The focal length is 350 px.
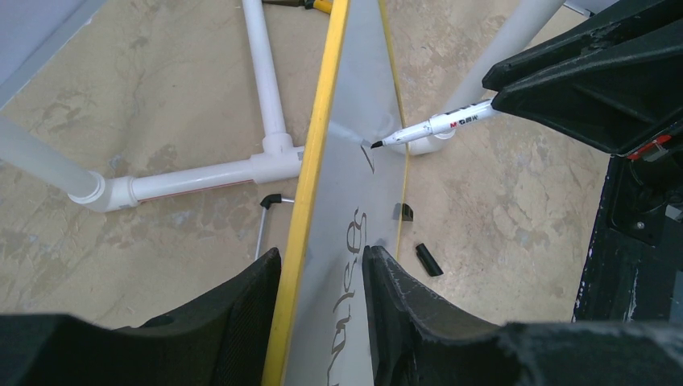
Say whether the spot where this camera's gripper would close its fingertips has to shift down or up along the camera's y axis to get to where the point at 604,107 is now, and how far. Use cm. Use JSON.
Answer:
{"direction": "up", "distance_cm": 7.0}

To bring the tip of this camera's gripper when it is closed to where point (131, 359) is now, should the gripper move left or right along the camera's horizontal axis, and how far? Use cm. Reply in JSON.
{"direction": "left", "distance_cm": 2.2}

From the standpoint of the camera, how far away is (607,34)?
0.549ft

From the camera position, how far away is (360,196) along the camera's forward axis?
188 millimetres

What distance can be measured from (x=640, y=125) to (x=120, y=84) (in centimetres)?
50.2

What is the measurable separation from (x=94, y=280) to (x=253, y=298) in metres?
0.347

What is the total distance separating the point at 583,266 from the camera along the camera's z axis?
0.432 meters

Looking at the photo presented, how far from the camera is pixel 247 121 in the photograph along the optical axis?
0.425m

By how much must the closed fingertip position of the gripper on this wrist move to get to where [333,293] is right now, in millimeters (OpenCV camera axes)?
(2, 19, 5)

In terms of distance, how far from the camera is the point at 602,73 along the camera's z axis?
0.531ft

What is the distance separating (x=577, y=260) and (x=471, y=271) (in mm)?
146

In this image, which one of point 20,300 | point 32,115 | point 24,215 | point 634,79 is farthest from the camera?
point 32,115

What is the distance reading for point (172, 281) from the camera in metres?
0.363

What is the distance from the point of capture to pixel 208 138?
1.353 ft

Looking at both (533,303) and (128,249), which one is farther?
(533,303)

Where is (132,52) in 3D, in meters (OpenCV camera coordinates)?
(-0.271, -0.181, 0.432)

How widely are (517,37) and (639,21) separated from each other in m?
0.104

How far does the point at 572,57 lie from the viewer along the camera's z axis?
0.175m

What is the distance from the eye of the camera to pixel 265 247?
0.386 m

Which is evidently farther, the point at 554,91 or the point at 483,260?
the point at 483,260

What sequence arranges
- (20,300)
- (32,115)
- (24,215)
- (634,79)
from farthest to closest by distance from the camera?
(32,115)
(24,215)
(20,300)
(634,79)

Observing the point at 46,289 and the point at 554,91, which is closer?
the point at 554,91

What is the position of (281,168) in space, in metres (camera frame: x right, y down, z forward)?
(-0.073, -0.031, 0.384)

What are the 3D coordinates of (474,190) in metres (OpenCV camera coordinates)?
(0.163, -0.007, 0.440)

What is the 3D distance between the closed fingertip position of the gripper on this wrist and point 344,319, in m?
0.045

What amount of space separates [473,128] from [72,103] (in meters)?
0.500

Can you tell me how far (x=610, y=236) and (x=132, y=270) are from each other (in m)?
0.574
